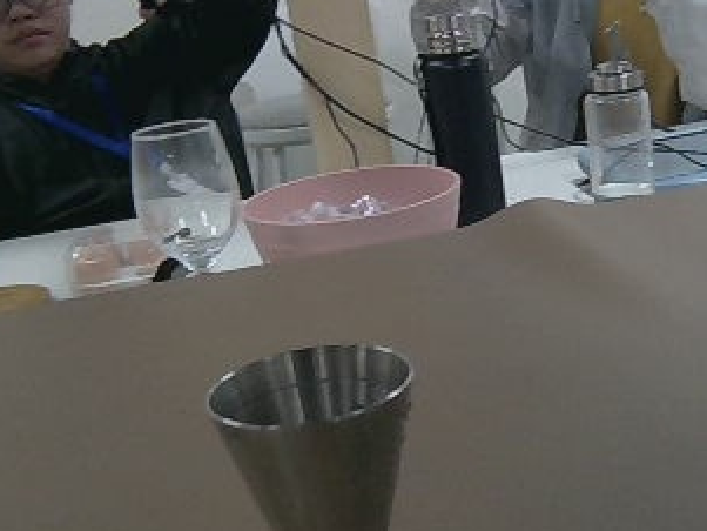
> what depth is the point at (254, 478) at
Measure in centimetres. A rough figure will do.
24 centimetres
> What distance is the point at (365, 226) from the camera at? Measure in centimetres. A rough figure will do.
88 centimetres
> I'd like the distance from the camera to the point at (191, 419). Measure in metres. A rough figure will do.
0.54 metres
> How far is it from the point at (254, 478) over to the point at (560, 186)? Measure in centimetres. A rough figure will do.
108 centimetres
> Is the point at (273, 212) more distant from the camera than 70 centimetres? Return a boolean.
true
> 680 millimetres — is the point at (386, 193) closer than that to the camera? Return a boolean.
false
